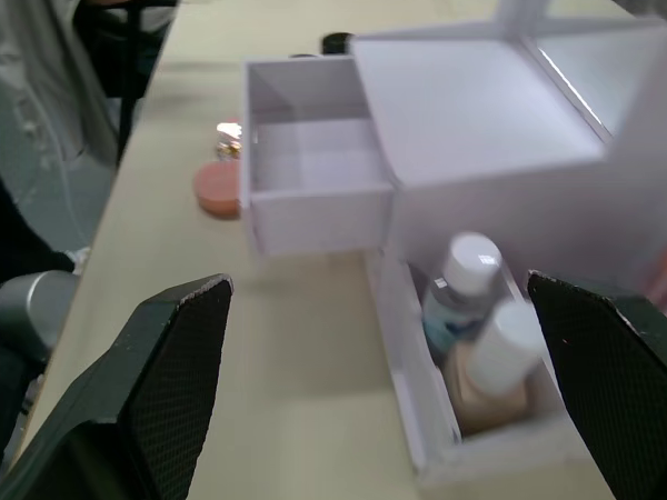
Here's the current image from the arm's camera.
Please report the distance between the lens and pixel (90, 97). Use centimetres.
I'd say 107.2cm.

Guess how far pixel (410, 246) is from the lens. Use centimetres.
Its depth is about 25.8cm.

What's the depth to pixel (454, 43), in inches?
Estimated at 12.6in.

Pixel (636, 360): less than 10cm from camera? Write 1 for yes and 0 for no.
1

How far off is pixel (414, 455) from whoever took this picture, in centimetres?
Around 24.4cm.

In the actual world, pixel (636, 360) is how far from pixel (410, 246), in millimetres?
About 194mm.

